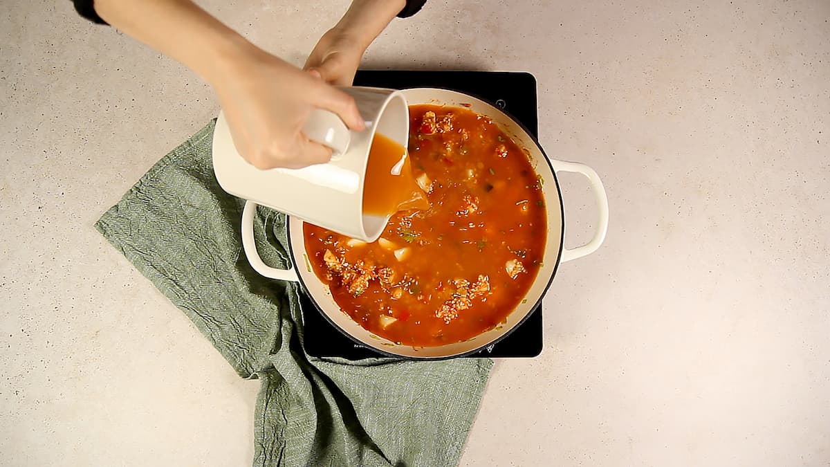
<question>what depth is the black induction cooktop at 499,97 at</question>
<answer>Around 1075 mm.</answer>
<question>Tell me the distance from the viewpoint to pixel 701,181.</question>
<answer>Its depth is about 1120 mm.</answer>
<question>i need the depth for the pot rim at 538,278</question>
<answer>Estimated at 998 mm.</answer>
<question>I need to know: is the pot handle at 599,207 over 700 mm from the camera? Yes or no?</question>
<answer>yes</answer>
